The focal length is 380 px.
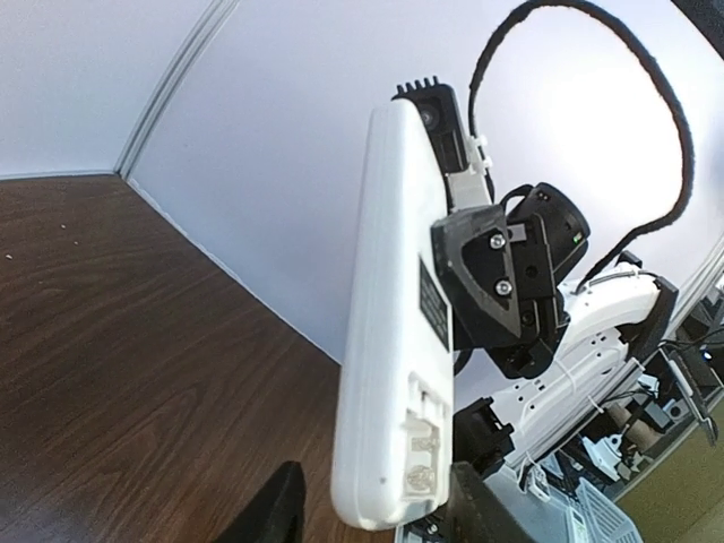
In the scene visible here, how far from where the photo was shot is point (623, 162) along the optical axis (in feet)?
1.700

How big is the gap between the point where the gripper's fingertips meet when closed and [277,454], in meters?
0.328

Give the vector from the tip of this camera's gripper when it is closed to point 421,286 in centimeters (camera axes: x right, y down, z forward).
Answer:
(1.1, -5.2, 0.1)

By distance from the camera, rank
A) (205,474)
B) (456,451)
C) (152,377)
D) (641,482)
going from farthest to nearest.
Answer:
1. (641,482)
2. (456,451)
3. (152,377)
4. (205,474)

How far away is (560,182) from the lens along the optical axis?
54.5 centimetres

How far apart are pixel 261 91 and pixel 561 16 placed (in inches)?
20.96

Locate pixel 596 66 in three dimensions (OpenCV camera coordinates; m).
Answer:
(0.372, -0.358, 0.485)

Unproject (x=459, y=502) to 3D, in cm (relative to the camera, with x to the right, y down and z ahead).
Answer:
(2.0, 5.1, 7.7)

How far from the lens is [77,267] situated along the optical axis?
36.6 centimetres

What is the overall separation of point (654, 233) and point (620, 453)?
0.919 meters

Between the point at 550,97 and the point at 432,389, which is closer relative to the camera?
the point at 432,389

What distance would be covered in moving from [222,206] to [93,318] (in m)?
0.358

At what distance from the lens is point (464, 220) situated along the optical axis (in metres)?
0.136

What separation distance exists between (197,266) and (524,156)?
0.543 metres

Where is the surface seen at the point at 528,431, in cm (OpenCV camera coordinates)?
(18.9, 17.9, 41.0)

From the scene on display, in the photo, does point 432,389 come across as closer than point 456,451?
Yes

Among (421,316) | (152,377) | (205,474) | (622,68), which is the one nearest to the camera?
(421,316)

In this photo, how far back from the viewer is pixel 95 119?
48.9cm

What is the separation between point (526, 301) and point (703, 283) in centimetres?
64.2

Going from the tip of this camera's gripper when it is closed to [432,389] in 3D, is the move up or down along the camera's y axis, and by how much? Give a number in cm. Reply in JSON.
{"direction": "up", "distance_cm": 2.7}

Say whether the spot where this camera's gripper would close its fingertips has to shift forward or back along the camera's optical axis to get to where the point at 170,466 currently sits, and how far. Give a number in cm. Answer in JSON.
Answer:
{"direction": "forward", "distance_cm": 18.2}

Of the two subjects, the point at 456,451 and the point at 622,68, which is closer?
the point at 456,451

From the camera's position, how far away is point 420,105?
182mm

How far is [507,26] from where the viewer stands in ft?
1.636

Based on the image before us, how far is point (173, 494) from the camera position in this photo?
0.255 meters

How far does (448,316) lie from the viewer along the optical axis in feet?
0.393

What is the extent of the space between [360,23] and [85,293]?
22.63 inches
